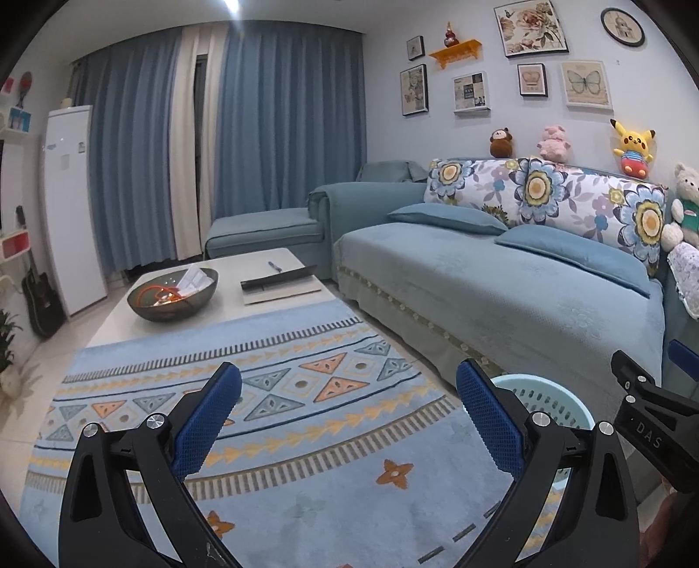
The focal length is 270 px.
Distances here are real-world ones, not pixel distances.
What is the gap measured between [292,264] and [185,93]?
84.85 inches

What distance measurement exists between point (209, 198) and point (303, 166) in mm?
927

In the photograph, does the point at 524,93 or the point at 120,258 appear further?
the point at 120,258

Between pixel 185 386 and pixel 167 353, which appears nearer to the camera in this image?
pixel 185 386

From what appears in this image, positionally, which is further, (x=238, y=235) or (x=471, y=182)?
(x=238, y=235)

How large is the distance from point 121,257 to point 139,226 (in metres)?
0.338

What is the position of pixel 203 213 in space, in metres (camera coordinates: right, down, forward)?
(-1.315, -0.677, 2.109)

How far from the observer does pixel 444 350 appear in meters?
0.849

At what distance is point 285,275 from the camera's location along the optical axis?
697mm

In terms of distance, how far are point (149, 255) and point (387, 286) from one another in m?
2.145

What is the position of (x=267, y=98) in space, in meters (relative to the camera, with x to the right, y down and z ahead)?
(-0.761, -1.755, 1.944)

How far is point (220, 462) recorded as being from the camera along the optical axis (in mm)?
239

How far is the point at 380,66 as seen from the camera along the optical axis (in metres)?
1.958

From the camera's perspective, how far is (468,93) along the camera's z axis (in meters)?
1.313

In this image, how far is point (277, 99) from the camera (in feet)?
6.549

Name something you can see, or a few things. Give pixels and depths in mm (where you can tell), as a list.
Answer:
- white coffee table (231, 268): 938 mm
- dark bowl (173, 295)

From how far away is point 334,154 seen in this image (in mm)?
2445

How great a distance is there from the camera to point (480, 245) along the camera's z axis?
933mm
